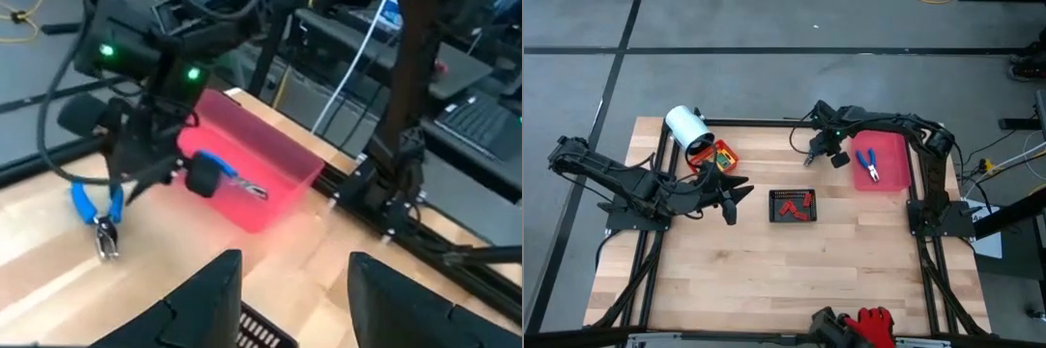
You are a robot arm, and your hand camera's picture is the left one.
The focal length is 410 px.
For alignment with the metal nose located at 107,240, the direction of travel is left.
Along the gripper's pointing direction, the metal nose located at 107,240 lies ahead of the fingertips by 336 mm.
